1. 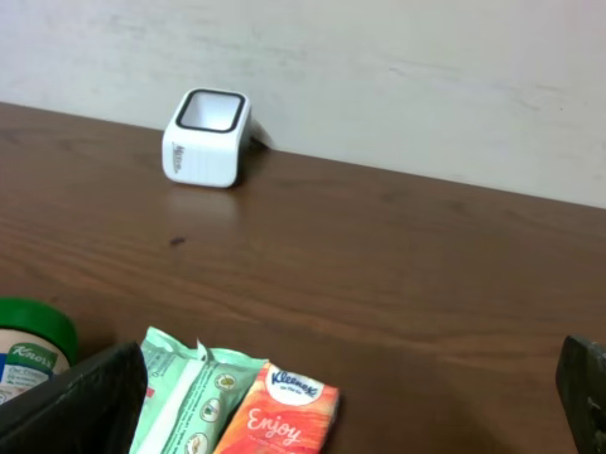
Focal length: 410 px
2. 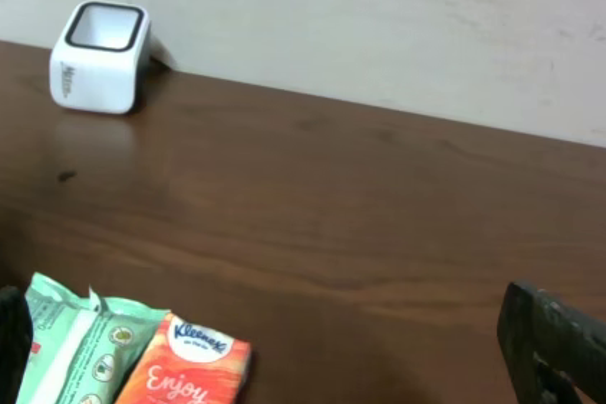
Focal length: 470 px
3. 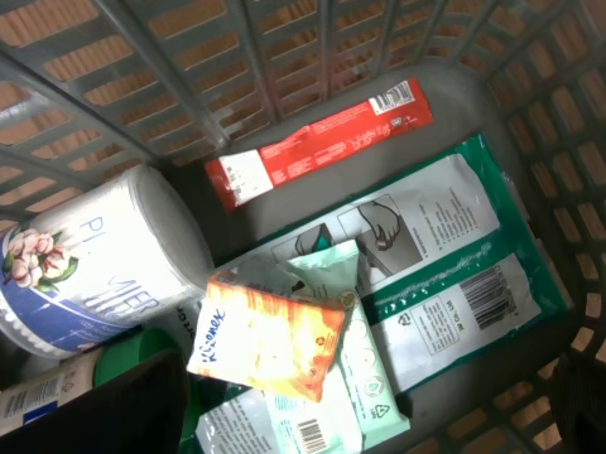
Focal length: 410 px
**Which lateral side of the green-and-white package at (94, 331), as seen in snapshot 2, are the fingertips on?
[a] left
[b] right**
b

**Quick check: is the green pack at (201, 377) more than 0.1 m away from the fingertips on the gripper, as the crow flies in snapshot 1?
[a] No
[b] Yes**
b

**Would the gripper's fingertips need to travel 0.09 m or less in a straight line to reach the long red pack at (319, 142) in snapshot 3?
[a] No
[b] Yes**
a

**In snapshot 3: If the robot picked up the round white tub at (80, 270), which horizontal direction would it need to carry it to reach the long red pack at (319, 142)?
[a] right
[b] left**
a

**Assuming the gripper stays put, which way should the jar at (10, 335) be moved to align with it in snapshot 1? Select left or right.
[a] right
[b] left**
a

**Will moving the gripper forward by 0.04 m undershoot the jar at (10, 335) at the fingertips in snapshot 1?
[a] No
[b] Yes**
b

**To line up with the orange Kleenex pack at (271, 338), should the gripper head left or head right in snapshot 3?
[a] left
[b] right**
a

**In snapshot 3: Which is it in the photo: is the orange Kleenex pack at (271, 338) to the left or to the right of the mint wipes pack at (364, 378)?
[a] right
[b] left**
b

